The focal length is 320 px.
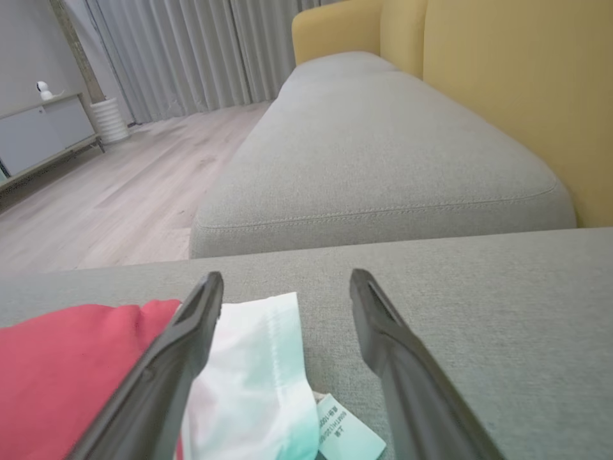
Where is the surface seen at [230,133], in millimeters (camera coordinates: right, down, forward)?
(-574, -718, 2385)

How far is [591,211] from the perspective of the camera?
1.398 feet

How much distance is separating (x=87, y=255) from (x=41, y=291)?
0.996m

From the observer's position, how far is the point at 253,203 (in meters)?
0.474

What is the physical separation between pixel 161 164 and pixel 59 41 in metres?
1.790

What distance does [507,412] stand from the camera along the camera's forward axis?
0.145m

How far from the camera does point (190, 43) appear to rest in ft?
10.227

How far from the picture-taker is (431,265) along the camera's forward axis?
0.841 feet

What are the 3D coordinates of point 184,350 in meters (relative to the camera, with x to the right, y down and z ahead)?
(-0.030, 0.029, 0.073)

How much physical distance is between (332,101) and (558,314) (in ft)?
2.618

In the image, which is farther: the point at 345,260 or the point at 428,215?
the point at 428,215

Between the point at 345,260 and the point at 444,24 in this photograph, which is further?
the point at 444,24

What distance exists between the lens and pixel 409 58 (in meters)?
1.370

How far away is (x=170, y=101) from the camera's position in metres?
3.397

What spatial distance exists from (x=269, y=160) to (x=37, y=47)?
305.7 cm

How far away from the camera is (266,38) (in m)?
3.069

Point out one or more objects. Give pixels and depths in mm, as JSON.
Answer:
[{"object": "printed care label", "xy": [348, 434], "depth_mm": 142}]

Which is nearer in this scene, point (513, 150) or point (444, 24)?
point (513, 150)
